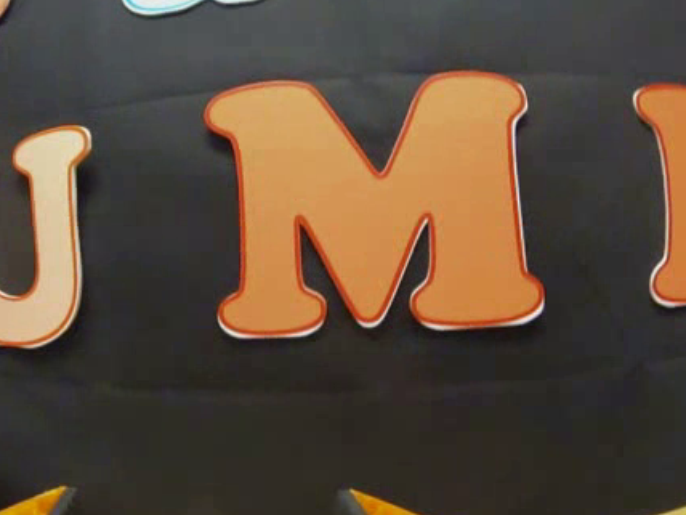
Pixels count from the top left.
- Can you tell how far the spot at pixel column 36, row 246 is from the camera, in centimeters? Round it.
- about 57 centimeters
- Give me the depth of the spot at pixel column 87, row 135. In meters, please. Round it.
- about 0.57 meters
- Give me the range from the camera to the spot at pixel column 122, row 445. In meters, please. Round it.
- about 0.57 meters
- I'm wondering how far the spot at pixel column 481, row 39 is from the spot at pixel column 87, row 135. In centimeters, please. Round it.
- about 52 centimeters
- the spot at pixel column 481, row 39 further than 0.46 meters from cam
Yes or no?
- yes
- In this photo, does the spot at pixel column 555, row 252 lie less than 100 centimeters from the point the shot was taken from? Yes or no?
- yes
